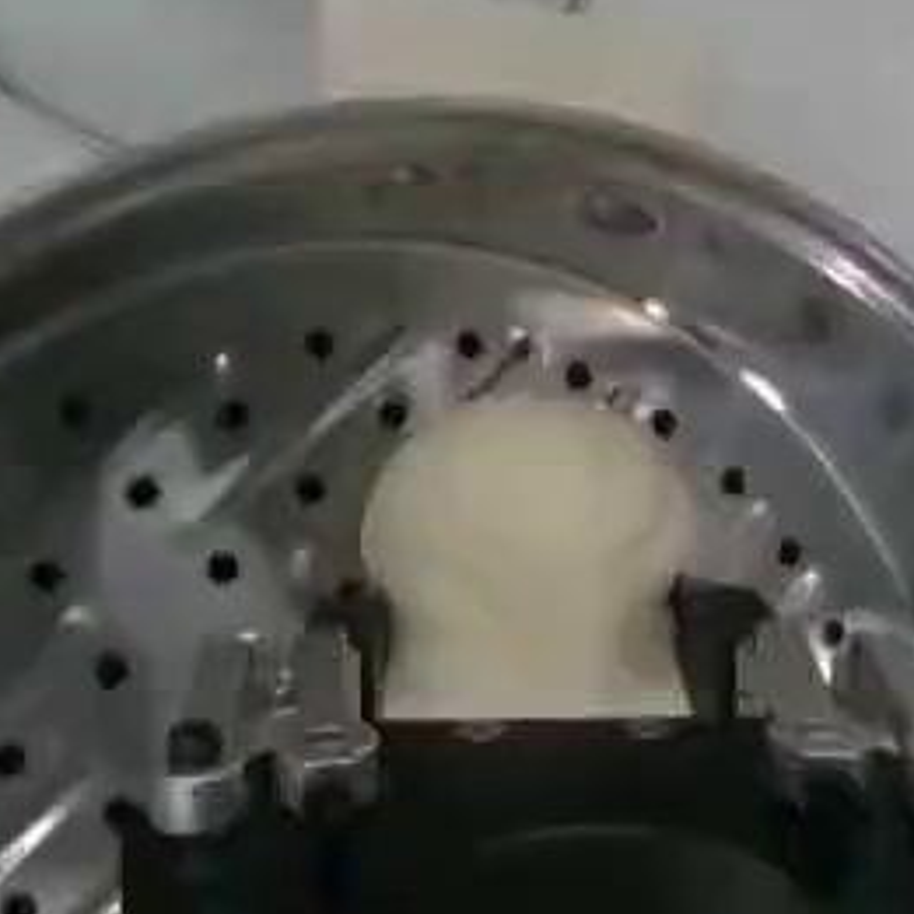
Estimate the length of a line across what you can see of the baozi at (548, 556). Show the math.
Real size ≈ 6.2 cm
Endpoints: (362, 556), (688, 556)
Size in pixels = 688 − 362 = 326 px
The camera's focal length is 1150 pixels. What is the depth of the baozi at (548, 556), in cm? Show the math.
Distance from the camera = focal length × real size / size in pixels = 1150 × 6.2 / 326 = 21.9 cm
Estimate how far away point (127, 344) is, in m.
0.24
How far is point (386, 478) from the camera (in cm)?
22.5
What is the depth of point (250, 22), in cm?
42.2
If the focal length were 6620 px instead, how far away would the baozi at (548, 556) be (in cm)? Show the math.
Distance from the camera = focal length × real size / size in pixels = 6620 × 6.2 / 326 = 125.9 cm
